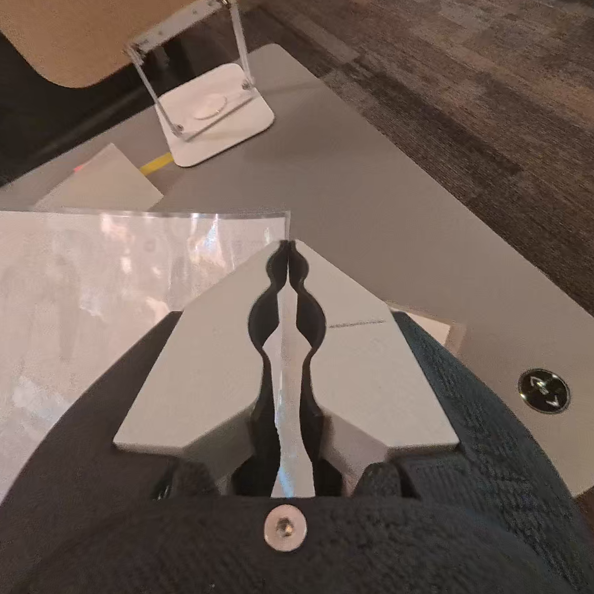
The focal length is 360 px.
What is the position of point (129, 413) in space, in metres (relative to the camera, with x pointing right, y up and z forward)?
(-0.032, -0.022, 0.071)

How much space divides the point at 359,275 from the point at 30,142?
994 millimetres

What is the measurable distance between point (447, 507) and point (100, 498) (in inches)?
2.12

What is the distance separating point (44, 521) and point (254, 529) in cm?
3.2

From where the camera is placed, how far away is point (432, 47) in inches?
62.69

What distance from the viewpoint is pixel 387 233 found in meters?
0.40

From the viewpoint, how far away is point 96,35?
0.39 metres

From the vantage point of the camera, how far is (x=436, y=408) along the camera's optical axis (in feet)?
0.24

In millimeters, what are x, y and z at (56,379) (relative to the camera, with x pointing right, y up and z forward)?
(-124, -41, 189)

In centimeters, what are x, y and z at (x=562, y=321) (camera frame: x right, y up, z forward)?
(22.6, -1.8, 31.8)

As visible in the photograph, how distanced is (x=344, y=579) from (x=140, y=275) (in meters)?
0.16

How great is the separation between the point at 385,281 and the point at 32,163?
41.27 inches

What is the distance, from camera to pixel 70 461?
64mm

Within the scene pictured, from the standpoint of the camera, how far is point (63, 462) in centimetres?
6.3

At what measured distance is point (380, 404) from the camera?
74 mm

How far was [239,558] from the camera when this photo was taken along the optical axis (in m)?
0.05

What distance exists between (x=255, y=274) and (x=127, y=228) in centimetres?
10.7

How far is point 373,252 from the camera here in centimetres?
39.3
